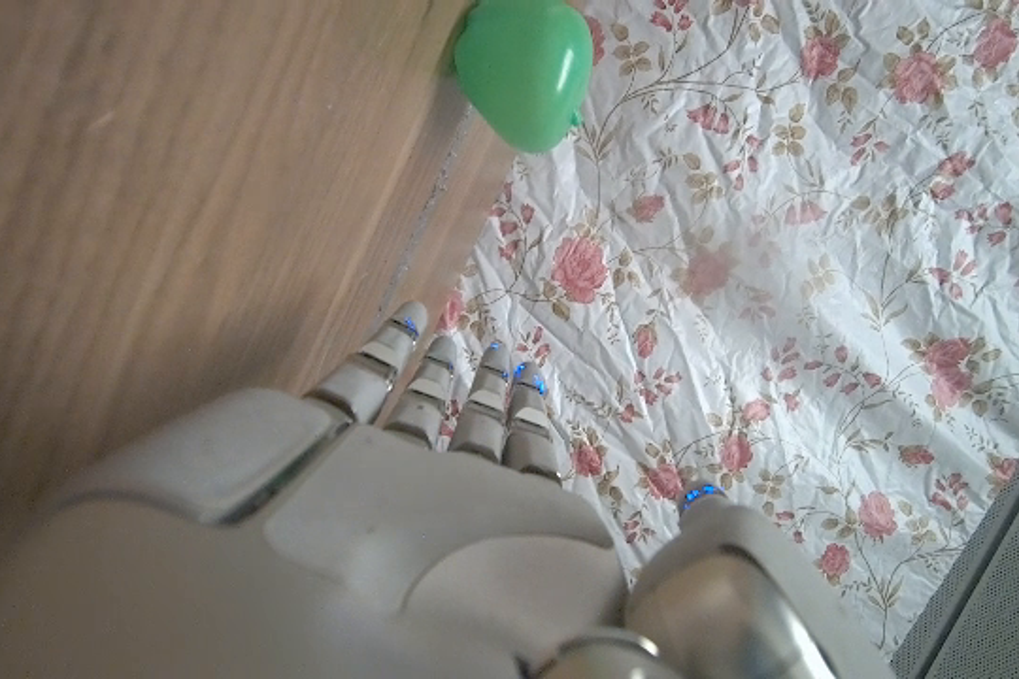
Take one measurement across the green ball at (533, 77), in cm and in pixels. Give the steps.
Physical size ≈ 7.6 cm
Endpoints: (451, 77), (589, 77)
Size in the image = 589 - 451 = 138 px
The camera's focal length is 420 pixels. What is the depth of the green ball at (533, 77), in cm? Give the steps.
Depth = focal length · physical size / size in the image = 420 · 7.6 / 138 = 23.1 cm
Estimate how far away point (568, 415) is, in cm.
59.0
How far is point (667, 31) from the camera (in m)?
0.532
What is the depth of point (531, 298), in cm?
57.3
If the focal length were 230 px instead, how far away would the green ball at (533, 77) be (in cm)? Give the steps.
Depth = focal length · physical size / size in the image = 230 · 7.6 / 138 = 12.7 cm
